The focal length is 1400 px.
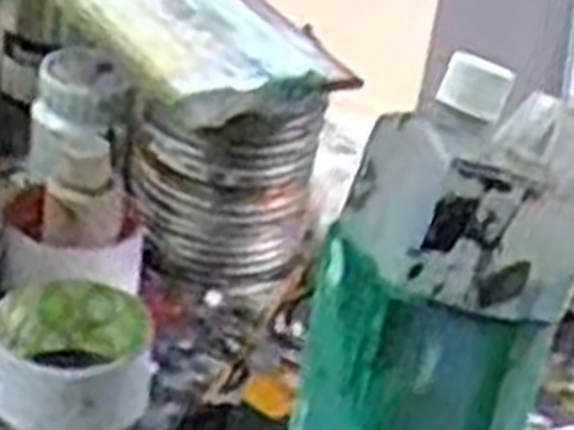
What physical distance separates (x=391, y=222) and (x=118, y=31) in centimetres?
26.2

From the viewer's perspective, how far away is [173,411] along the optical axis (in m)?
0.74

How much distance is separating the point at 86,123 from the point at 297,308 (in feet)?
0.54

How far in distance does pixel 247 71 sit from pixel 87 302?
15.2 cm

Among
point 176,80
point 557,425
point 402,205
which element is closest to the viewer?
point 402,205

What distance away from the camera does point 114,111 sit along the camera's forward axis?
0.81 metres

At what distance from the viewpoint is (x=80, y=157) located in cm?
78.1

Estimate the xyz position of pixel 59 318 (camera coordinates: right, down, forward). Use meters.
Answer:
(-0.124, 0.057, 0.763)

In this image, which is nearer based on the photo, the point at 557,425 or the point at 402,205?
the point at 402,205

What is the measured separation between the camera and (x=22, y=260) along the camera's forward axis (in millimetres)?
784

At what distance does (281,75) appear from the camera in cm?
73.3

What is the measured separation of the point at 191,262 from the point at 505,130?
29.1cm

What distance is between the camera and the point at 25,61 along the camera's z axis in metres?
0.90

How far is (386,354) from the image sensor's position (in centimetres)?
57.9

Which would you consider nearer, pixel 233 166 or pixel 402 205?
pixel 402 205

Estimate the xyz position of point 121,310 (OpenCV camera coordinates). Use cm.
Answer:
(-8.9, 5.1, 75.4)

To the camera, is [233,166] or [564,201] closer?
[564,201]

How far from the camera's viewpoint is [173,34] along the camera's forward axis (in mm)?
758

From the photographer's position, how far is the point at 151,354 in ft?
2.52

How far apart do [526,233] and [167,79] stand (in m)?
0.24

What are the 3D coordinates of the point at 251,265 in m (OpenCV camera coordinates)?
(-0.021, 0.030, 0.840)

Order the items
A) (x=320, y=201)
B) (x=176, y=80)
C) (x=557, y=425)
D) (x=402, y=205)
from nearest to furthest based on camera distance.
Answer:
(x=402, y=205)
(x=176, y=80)
(x=557, y=425)
(x=320, y=201)

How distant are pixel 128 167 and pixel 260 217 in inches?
3.27
